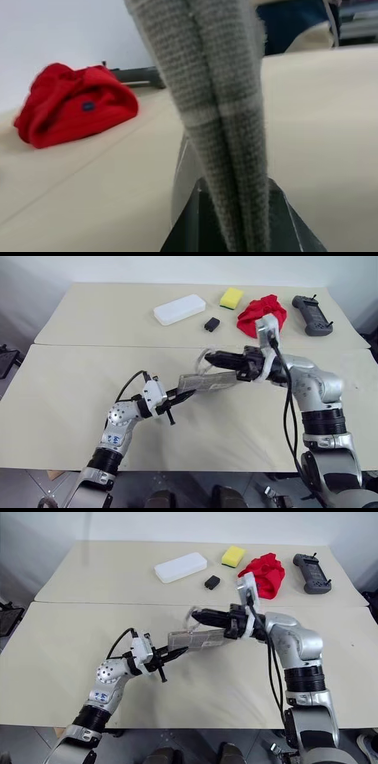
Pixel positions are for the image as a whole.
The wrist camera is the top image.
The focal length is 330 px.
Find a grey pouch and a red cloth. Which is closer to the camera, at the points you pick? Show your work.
Grey pouch: pixel (208, 84), depth ≈ 5.7 cm
Red cloth: pixel (74, 113), depth ≈ 42.8 cm
Comparison: 5.7 < 42.8
Closer to the camera: grey pouch
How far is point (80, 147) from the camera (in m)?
0.407
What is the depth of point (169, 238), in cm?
6.7
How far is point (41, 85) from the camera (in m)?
0.482
